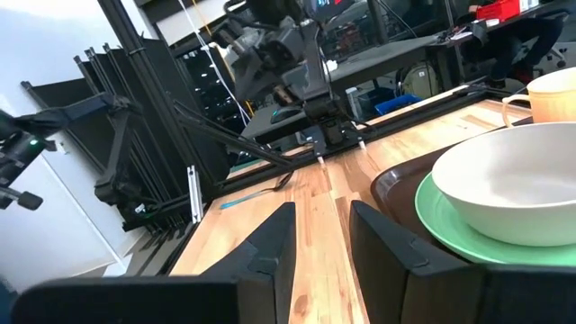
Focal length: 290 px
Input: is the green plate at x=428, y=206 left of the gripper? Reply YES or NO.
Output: NO
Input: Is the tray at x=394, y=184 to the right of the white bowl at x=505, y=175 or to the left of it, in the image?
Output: left
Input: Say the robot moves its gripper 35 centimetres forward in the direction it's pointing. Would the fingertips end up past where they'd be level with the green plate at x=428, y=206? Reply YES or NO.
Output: YES
